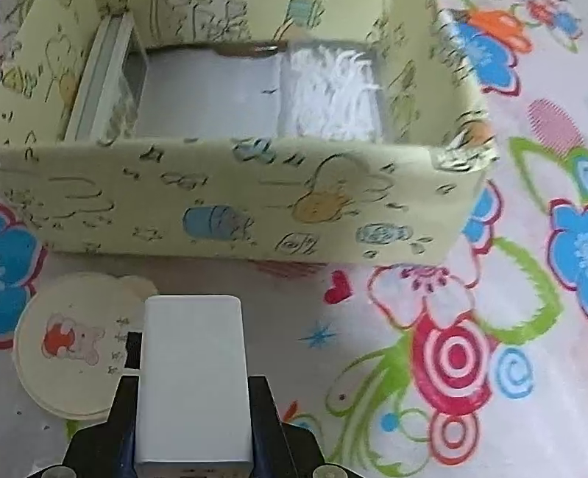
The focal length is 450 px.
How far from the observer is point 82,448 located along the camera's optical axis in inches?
3.00

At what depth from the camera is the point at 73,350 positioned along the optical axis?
0.626ft

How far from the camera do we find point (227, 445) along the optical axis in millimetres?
86

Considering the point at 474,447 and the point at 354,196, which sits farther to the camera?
the point at 474,447

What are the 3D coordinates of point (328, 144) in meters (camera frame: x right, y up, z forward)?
(0.012, 0.029, 0.141)

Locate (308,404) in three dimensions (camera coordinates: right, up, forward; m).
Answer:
(0.009, -0.076, 0.201)

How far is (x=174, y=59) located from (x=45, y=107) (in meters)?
0.113

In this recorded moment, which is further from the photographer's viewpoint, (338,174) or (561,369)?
(561,369)

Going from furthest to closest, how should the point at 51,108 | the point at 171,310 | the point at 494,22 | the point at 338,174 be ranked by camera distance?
1. the point at 494,22
2. the point at 51,108
3. the point at 338,174
4. the point at 171,310

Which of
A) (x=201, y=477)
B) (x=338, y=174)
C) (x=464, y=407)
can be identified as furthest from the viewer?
(x=464, y=407)

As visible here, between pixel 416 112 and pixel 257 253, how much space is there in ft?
0.338

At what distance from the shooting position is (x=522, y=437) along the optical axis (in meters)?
0.201

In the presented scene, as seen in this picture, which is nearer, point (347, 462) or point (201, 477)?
point (201, 477)

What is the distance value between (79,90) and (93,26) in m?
0.052

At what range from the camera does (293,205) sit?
6.51 inches

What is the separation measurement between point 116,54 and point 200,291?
0.135m

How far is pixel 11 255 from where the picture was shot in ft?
0.704

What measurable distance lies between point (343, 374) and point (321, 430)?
2.8 cm

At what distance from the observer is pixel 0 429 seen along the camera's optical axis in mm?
176

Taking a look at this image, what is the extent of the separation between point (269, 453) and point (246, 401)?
1.5 centimetres

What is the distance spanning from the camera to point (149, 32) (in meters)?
0.250

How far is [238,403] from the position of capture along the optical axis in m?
0.094

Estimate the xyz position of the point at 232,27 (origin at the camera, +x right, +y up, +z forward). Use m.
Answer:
(-0.032, 0.129, 0.253)
